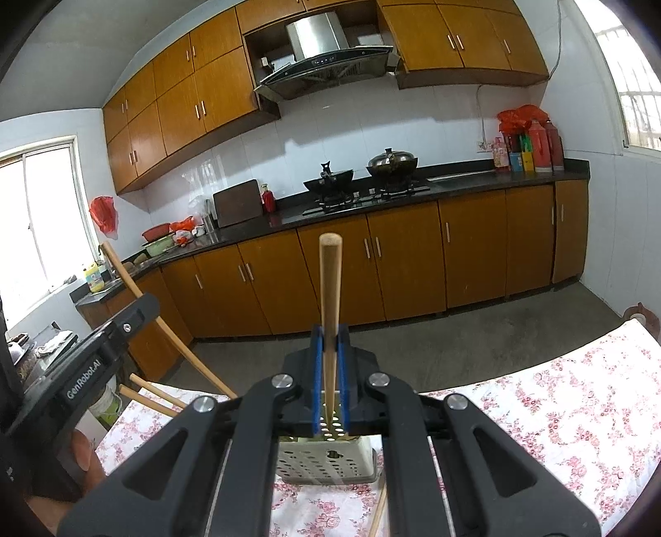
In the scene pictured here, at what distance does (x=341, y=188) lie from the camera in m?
1.398

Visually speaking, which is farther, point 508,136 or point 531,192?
point 508,136

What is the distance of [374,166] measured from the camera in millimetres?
1336

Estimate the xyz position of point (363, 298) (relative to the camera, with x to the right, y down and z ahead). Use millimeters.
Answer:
(191, 162, 1419)

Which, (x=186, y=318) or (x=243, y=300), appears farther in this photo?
(x=186, y=318)

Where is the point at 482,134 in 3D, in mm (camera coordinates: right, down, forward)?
(1093, -963, 1384)

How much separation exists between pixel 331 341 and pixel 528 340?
4.576 feet

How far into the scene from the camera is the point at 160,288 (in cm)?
153.6

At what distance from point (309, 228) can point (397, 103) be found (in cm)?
109.5

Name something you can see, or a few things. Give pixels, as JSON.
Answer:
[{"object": "loose chopstick", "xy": [378, 512]}, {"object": "red floral cloth", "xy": [558, 405]}]

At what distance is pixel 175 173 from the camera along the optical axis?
73.13 inches

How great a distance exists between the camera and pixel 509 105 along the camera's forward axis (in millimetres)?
1234

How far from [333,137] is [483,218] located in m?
1.106

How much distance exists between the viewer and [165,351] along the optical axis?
1464mm

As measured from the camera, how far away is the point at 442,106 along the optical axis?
1369mm

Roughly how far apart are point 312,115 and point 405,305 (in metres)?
1.413

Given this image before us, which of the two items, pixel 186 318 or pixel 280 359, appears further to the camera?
pixel 186 318

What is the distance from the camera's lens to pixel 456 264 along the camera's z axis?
1.253 m
